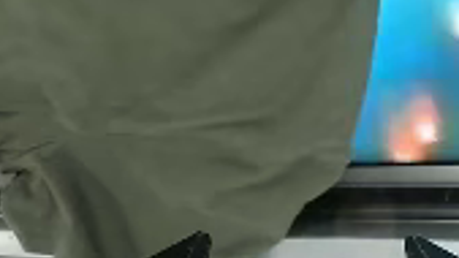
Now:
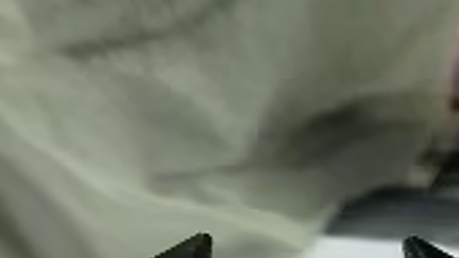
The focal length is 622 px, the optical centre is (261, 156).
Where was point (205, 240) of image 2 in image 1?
on the gripper
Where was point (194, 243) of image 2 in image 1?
on the gripper
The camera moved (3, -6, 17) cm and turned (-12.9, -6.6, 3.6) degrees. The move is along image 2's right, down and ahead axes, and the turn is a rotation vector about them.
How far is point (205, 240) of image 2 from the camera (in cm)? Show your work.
Match in image 1: it moves with the camera, so can't triangulate
Depth by eye: about 16.1 cm
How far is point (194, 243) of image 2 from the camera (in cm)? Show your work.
Match in image 1: it moves with the camera, so can't triangulate
Depth by eye: about 15.7 cm
